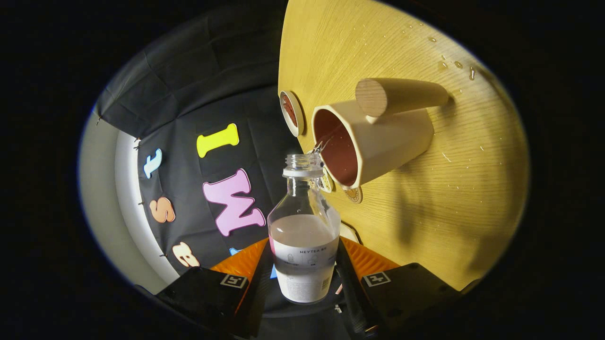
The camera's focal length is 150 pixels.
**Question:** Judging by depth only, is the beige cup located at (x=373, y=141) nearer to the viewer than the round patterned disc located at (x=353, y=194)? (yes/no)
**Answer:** Yes.

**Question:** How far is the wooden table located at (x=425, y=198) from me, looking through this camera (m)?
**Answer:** Looks like 0.144 metres.

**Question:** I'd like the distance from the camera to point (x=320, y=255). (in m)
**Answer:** Depth: 0.103 metres.

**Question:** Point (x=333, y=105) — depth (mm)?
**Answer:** Close to 89 millimetres.

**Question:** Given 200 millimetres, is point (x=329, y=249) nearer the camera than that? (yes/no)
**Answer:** Yes.

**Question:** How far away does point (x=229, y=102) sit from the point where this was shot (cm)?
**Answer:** The depth is 82.2 centimetres.

